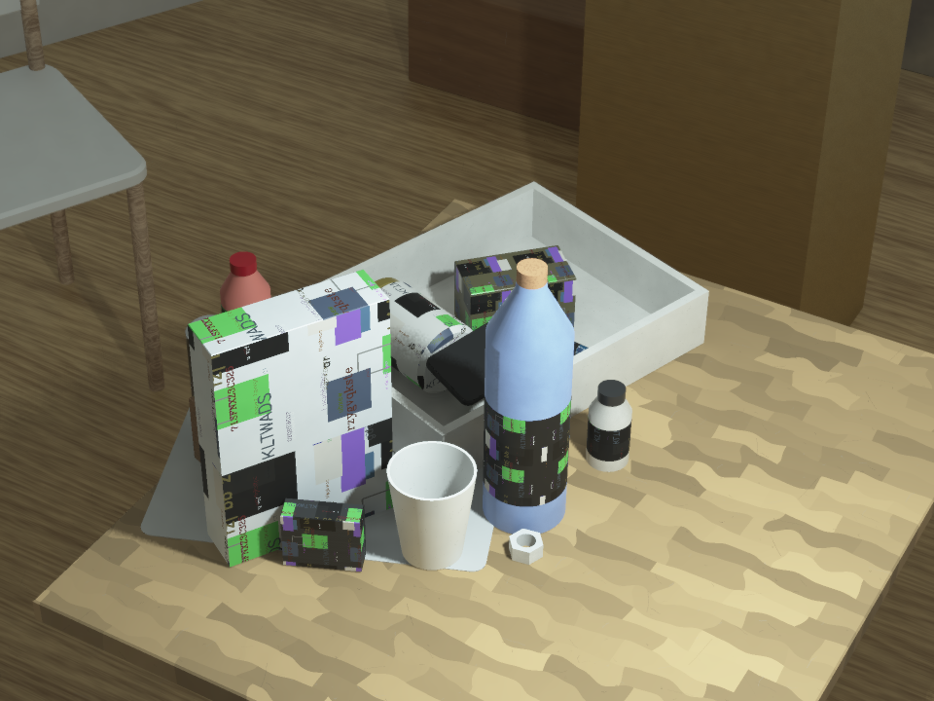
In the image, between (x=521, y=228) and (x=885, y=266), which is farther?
(x=885, y=266)

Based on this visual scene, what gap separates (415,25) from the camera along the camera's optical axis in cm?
429.5

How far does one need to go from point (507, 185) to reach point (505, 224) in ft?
5.258

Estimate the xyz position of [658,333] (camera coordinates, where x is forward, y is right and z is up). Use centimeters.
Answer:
(228.2, 21.7, 1.9)

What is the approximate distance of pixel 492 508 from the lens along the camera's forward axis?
209.2 cm

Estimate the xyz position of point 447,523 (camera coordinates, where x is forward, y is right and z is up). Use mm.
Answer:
(2004, -20, -172)

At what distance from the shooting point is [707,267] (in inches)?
133.34

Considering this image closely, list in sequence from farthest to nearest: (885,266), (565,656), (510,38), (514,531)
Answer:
1. (510,38)
2. (885,266)
3. (514,531)
4. (565,656)

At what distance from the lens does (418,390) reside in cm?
227.6

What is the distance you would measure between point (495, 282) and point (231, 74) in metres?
2.233

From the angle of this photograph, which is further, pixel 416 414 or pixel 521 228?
pixel 521 228

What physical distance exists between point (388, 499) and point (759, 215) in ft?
4.402

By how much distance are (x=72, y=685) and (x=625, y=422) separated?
1.211 m

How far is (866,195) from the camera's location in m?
3.494

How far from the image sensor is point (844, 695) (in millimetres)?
2983

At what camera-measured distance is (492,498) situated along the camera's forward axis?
2.083 m

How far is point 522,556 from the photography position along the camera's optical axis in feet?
6.745

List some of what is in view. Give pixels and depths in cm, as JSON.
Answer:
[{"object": "nut", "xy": [525, 540], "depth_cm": 207.8}, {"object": "bottle", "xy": [609, 427], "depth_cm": 213.7}]
